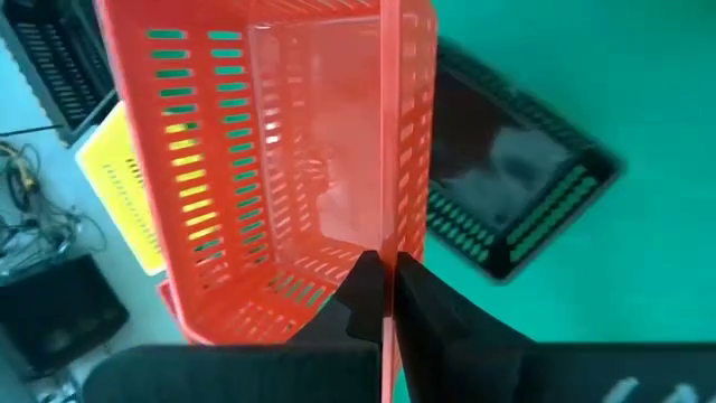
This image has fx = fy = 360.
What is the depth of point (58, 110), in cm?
39.0
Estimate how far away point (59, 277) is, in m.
1.88
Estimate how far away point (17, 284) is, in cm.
174.2
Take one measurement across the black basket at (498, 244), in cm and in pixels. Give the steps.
Actual size: about 11.0 cm
Opposite edges: (439, 236), (534, 99)
Size in pixels = sqrt((534 - 439)^2 + (236 - 99)^2) = 167 px
